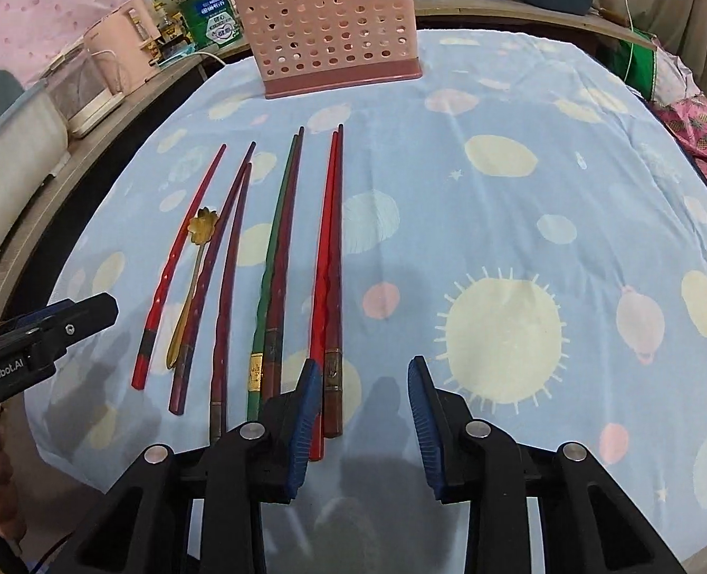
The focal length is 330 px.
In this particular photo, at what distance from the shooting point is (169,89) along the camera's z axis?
0.506m

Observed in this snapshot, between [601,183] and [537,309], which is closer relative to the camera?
[537,309]

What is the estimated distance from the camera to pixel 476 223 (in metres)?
0.173

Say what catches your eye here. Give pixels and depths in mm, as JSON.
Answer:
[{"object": "cloth", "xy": [547, 249], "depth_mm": 153}]

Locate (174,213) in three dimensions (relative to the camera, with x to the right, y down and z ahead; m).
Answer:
(-0.154, -0.063, 0.246)

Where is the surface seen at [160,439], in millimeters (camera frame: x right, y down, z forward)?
(-107, 83, 142)

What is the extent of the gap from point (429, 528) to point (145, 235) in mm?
288

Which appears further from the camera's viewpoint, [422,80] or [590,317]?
[422,80]

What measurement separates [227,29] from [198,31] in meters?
0.075

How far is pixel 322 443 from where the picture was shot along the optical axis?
0.128 m

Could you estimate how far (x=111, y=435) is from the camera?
148mm

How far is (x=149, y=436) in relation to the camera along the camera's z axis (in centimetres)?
14.4

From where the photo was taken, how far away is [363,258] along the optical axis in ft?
0.579

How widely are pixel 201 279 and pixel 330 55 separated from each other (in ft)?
0.869

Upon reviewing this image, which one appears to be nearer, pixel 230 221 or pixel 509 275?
pixel 509 275

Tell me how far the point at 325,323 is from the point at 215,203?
0.493ft

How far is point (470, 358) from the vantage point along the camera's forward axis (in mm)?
136

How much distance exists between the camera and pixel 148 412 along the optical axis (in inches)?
6.00
